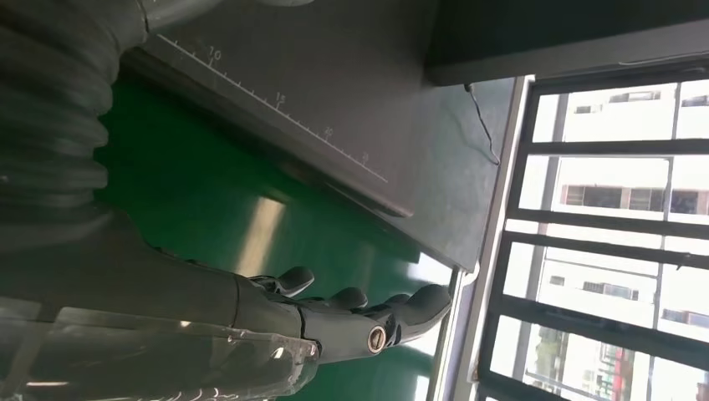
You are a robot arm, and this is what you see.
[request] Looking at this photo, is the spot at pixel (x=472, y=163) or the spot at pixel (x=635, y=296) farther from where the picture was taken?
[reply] The spot at pixel (x=635, y=296)
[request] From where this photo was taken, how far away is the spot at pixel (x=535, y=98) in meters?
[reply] About 2.79 metres
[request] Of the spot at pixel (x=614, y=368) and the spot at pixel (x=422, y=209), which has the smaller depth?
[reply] The spot at pixel (x=422, y=209)
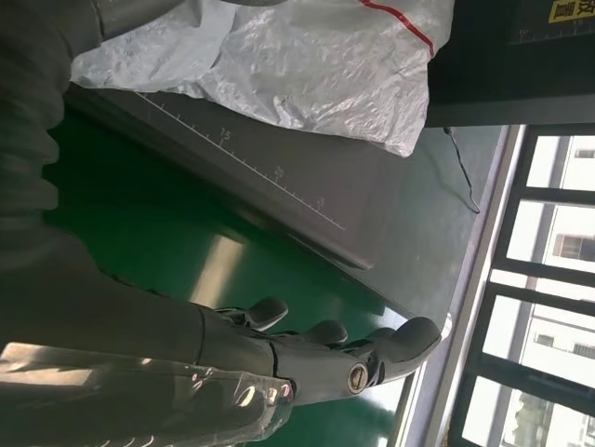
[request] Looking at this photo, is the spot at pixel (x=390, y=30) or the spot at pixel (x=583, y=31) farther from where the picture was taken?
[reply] The spot at pixel (x=583, y=31)
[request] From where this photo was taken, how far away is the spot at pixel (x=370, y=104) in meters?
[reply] About 0.27 metres
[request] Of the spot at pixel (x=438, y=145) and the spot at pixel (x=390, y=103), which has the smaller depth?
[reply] The spot at pixel (x=390, y=103)
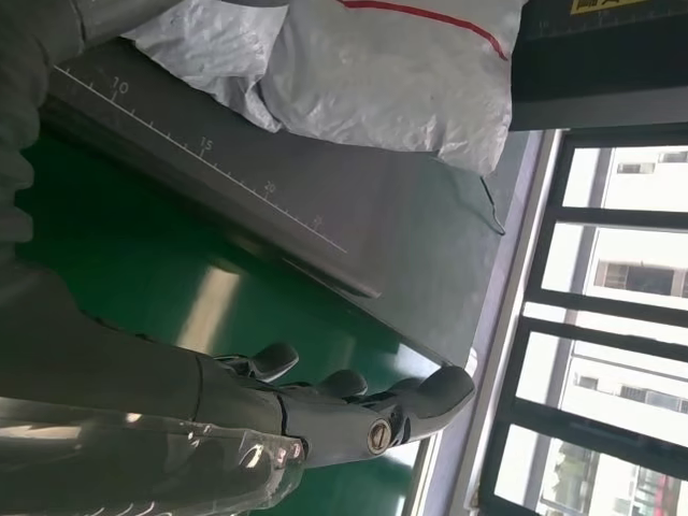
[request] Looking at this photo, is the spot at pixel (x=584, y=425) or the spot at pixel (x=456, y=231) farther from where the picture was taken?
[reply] The spot at pixel (x=584, y=425)
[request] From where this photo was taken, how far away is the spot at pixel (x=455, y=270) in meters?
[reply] About 0.57 metres
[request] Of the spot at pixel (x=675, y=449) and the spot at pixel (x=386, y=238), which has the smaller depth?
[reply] The spot at pixel (x=386, y=238)
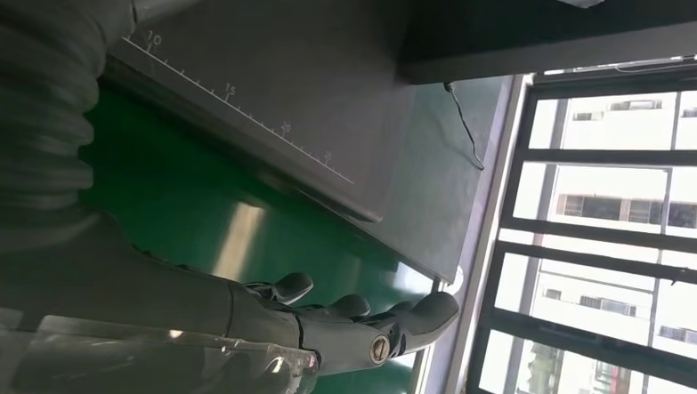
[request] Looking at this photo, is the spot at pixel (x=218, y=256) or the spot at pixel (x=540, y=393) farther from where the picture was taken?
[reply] The spot at pixel (x=540, y=393)
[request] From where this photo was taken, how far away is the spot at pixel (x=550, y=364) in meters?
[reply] About 2.33 metres
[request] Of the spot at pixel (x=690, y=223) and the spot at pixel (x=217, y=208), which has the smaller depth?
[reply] The spot at pixel (x=217, y=208)
